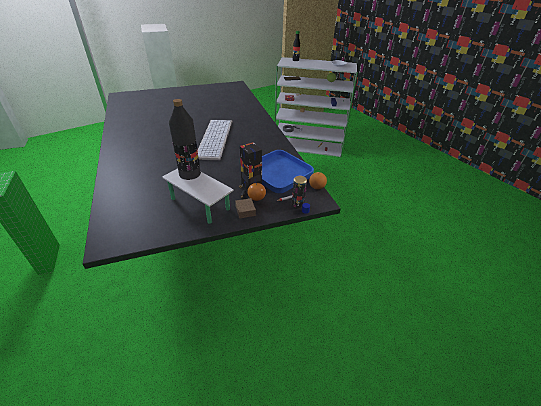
**Which lies at the greater depth: the tray at 283,170 or the can at 299,191?**
The tray.

**what depth is the keyboard at 214,140 at
Answer in feet.**
5.6 ft.

**Compared with the point at 245,289, is the point at 401,187 closer to the camera? Answer yes or no.**
No.

**Which one's nearer, the point at 270,163 or the box at 245,208?**
The box at 245,208.

**What is the distance between the can at 299,191 and the tray at 283,170, measured point to point in feet?**
1.0 ft.

**Which one is closer to the lens, the point at 276,166 or the point at 299,198, in this image?**
The point at 299,198.

**Estimate depth: the point at 310,171. Answer in feet.**
5.0 ft.

